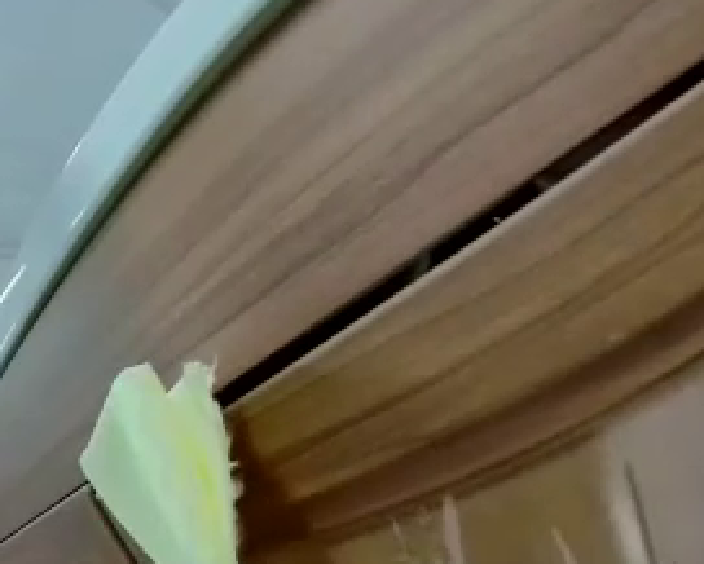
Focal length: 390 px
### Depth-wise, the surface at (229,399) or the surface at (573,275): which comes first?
The surface at (573,275)

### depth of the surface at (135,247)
11.1 centimetres

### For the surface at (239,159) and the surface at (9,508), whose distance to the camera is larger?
The surface at (9,508)

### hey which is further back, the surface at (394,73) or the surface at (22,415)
The surface at (22,415)

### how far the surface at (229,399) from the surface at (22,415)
12.4 centimetres

